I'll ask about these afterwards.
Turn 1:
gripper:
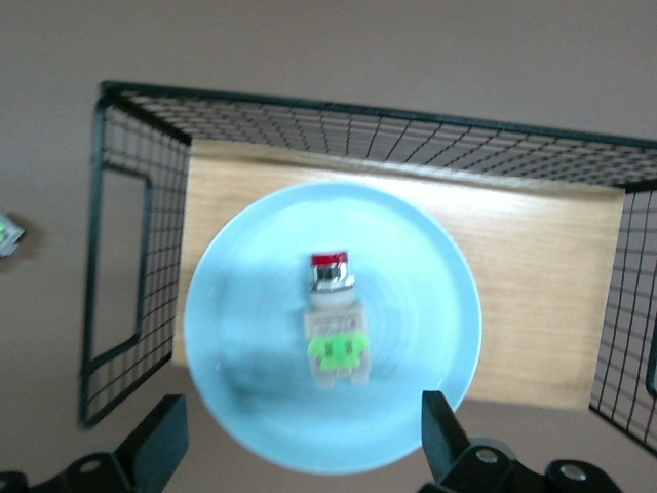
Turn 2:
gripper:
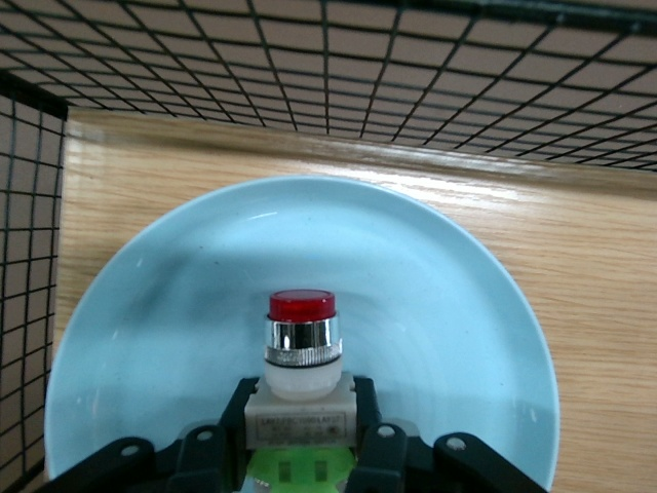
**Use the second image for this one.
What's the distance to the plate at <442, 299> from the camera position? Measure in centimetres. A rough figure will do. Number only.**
16

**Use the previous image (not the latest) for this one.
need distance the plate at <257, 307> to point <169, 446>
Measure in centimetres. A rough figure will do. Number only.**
13

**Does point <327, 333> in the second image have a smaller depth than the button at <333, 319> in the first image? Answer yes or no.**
Yes

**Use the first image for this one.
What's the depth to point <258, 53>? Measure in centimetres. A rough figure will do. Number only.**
41

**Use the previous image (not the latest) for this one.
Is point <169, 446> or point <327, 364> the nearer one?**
point <169, 446>

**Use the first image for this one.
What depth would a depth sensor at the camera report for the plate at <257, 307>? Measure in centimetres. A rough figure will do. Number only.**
27

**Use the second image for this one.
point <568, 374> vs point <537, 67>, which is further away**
point <568, 374>

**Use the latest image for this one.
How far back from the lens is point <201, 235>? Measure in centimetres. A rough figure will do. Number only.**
15

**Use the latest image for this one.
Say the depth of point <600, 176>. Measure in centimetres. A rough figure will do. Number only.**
16

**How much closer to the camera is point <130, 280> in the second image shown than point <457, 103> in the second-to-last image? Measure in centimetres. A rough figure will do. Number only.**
26

